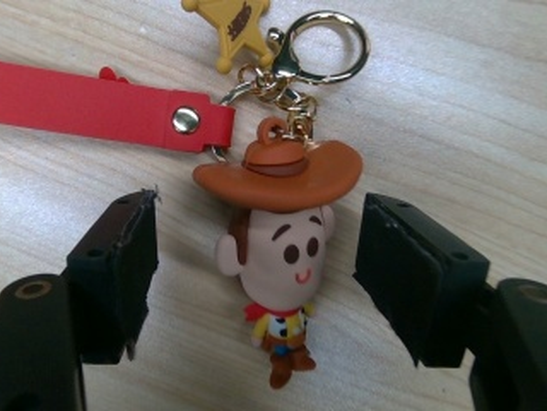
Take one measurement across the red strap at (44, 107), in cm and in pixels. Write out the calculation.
Physical span ≈ 1.5 cm
Edges: (41, 128), (51, 71)
Span in the image = √((51 - 41)² + (128 - 71)²) = 58 px
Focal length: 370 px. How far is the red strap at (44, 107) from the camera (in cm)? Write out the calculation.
Depth = focal length × physical span / span in the image = 370 × 1.5 / 58 = 9.6 cm
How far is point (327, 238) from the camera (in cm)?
8.9
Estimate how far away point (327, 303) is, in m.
0.116
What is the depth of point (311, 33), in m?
0.107
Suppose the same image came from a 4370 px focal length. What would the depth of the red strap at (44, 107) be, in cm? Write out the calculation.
Depth = focal length × physical span / span in the image = 4370 × 1.5 / 58 = 113.0 cm
